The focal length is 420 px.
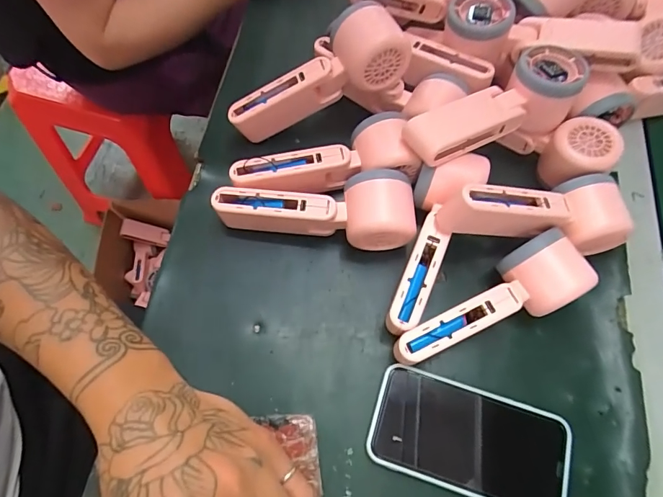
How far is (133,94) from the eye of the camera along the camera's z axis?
686mm

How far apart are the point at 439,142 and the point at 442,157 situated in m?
0.015

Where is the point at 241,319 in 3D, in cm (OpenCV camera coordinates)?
(-7.8, 6.1, 36.2)

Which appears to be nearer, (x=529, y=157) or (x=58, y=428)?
(x=529, y=157)

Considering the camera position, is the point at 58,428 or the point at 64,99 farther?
the point at 64,99

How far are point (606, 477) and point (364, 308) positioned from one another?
0.217 metres

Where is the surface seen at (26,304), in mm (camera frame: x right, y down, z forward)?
(-202, 37, 279)

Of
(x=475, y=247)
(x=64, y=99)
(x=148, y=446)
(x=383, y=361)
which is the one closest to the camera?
(x=148, y=446)

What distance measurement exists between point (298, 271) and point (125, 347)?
0.150m

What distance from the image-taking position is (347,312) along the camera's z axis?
0.359 metres

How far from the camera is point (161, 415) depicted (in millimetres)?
244

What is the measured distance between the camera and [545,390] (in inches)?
13.49

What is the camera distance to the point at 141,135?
765mm

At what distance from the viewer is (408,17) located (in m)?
0.411

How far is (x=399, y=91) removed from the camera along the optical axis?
0.392 m

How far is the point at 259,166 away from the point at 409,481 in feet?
0.893

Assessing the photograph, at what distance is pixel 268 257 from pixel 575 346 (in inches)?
10.76

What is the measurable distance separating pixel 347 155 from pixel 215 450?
0.811ft

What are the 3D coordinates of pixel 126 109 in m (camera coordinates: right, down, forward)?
(-0.348, -0.237, 0.714)

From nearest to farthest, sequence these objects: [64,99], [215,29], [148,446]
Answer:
[148,446] < [215,29] < [64,99]

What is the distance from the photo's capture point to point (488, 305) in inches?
12.59

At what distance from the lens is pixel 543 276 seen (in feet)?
1.061

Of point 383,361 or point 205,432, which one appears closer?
point 205,432
